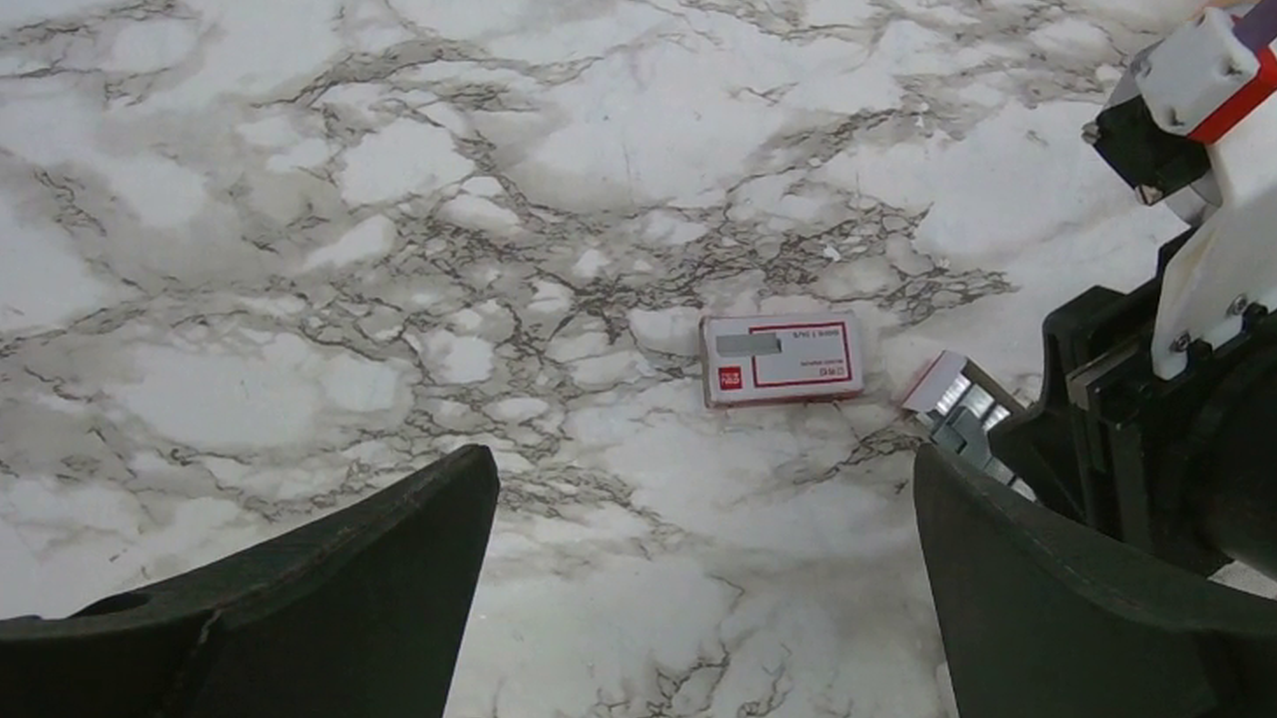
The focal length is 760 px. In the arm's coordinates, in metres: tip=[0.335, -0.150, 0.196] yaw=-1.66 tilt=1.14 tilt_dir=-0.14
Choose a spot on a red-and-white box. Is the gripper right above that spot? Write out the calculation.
Red-and-white box: at (780, 358)
Spot straight below the gripper: (667, 521)
Offset right in the picture ≈ 0.046 m
Offset up in the picture ≈ 0.068 m
Picture right, in the arm's axes = (cos(yaw), sin(yaw)) = (cos(-1.66), sin(-1.66)) = (-0.089, -0.996)
Picture up, in the arm's axes = (-sin(yaw), cos(yaw)) = (0.996, -0.089)
Move = offset right · picture right + offset up · picture up = 0.046 · (-0.089, -0.996) + 0.068 · (0.996, -0.089) = (0.064, -0.052) m
Target = tip + move = (0.335, -0.150) + (0.064, -0.052) = (0.399, -0.202) m
Length of the move = √(0.064² + (-0.052)²) = 0.082 m
Lined up (within 0.02 m)? 0.082 ≥ 0.02, so no
